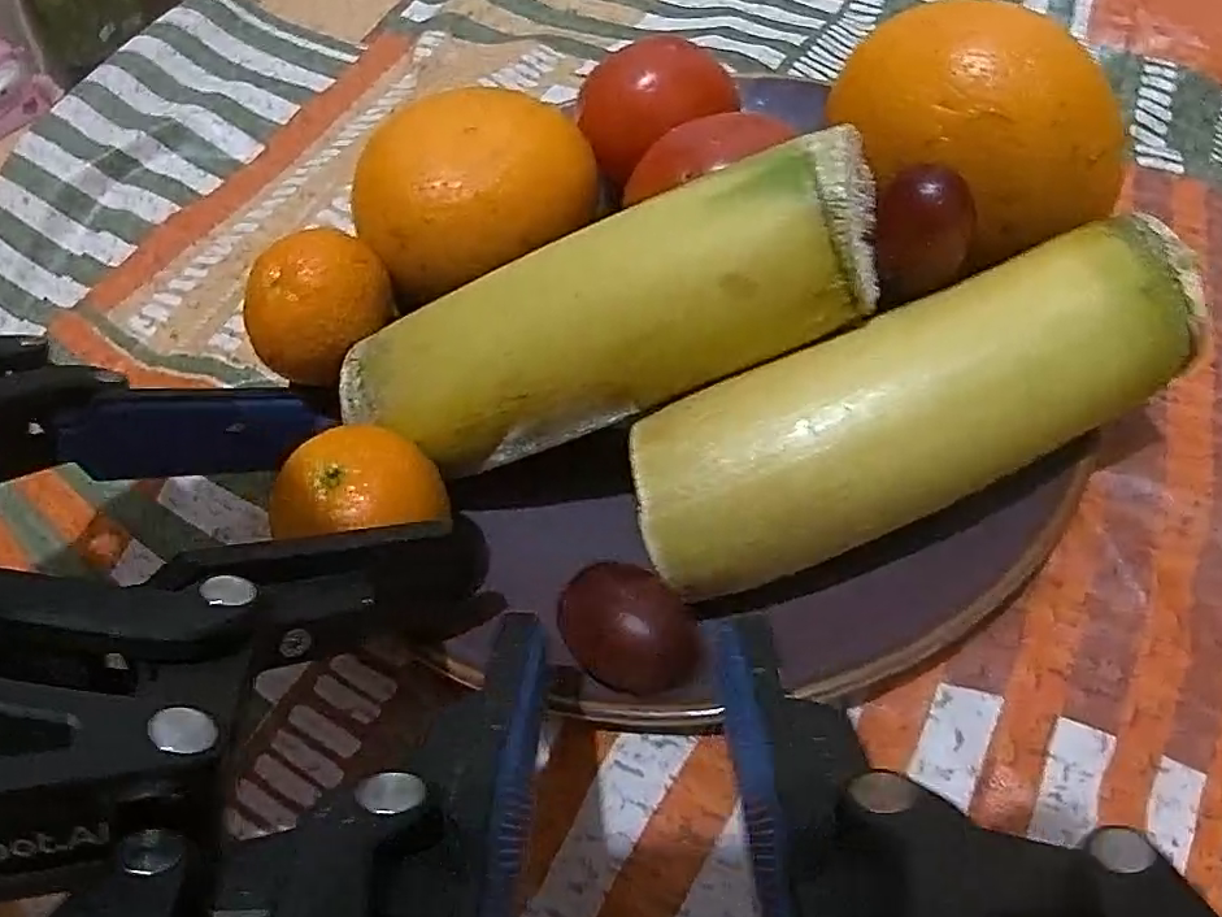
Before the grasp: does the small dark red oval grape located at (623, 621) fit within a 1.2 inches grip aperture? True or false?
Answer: true
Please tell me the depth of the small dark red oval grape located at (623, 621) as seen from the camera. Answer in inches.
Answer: 5.1 inches
